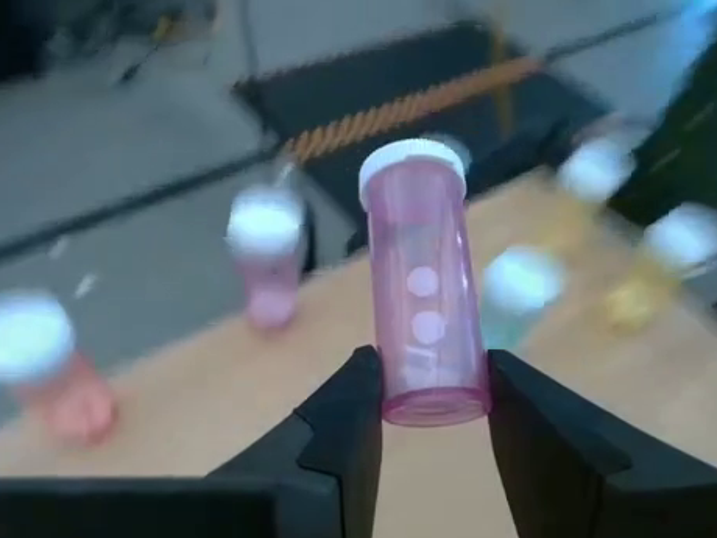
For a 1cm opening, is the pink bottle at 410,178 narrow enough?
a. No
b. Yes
a. No
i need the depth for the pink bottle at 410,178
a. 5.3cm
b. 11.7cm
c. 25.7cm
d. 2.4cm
b. 11.7cm
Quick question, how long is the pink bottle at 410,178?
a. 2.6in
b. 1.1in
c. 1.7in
a. 2.6in
